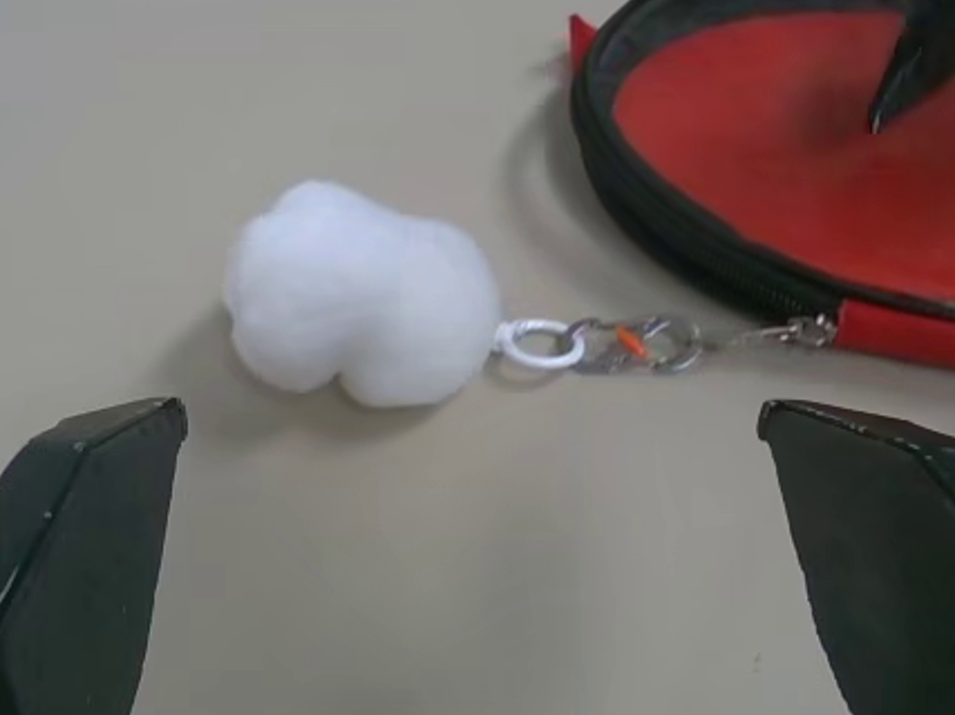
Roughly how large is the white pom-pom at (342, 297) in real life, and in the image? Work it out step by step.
True span ≈ 5.9 cm
Edges: (231, 260), (490, 346)
Span in the image = √((490 - 231)² + (346 - 260)²) = 273 px
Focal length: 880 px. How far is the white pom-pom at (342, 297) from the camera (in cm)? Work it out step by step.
Distance from the camera = focal length · true span / span in the image = 880 · 5.9 / 273 = 19.0 cm
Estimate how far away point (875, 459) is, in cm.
8.0
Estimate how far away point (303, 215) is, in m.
0.183
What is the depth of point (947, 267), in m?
0.214
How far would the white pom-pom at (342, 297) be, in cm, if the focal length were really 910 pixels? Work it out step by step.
Distance from the camera = focal length · true span / span in the image = 910 · 5.9 / 273 = 19.7 cm
